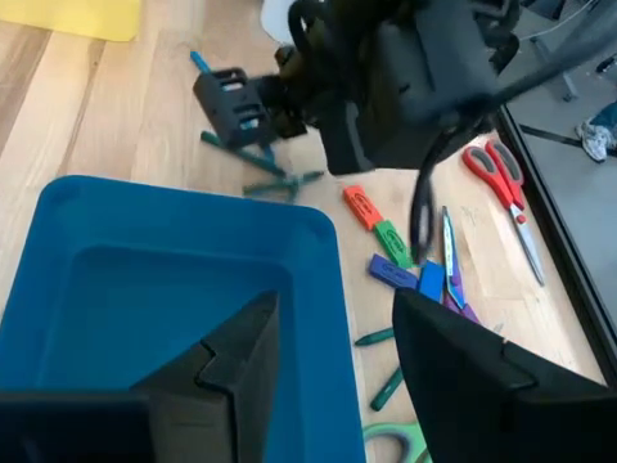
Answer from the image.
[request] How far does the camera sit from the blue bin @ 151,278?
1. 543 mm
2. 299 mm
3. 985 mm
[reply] 2
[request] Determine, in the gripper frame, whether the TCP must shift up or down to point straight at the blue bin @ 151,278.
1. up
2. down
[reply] 2
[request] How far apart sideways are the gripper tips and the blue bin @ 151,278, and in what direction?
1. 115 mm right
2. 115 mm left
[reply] 2
